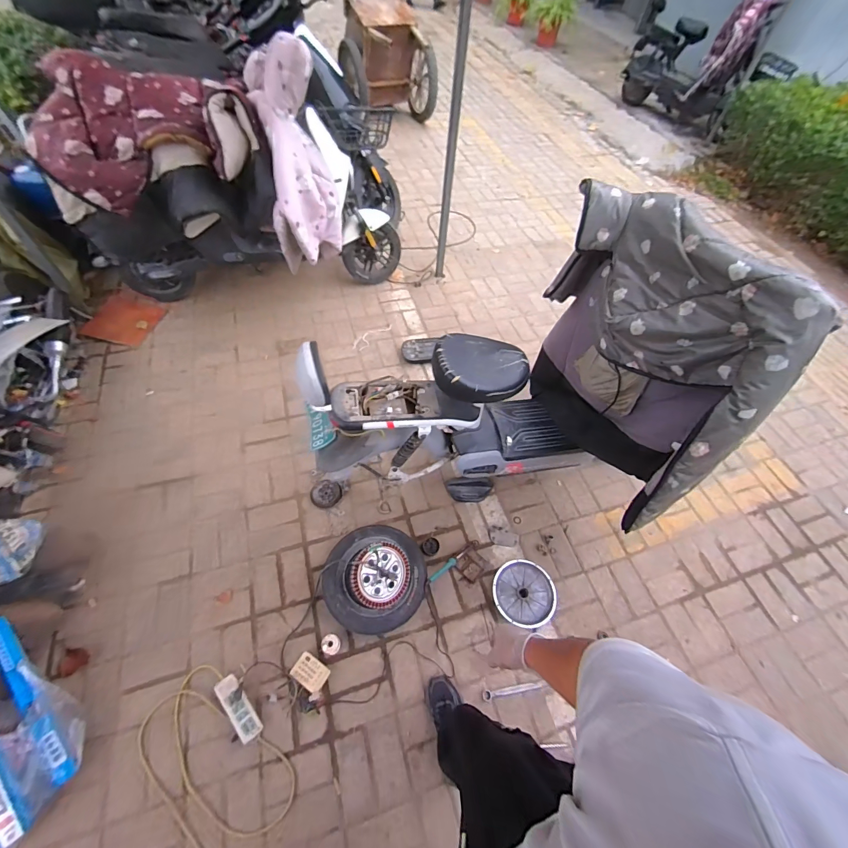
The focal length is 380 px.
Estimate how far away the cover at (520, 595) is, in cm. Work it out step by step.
Edge pixels: (524, 559), (524, 629)
Physical size ≈ 24.3 cm
Size in the image = 629 - 559 = 70 px
Depth = focal length · physical size / size in the image = 380 · 24.3 / 70 = 131.9 cm
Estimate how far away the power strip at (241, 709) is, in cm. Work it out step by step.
Edge pixels: (222, 678), (254, 739)
Physical size ≈ 20.2 cm
Size in the image = √((254 - 222)² + (739 - 678)²) = 69 px
Depth = focal length · physical size / size in the image = 380 · 20.2 / 69 = 111.2 cm
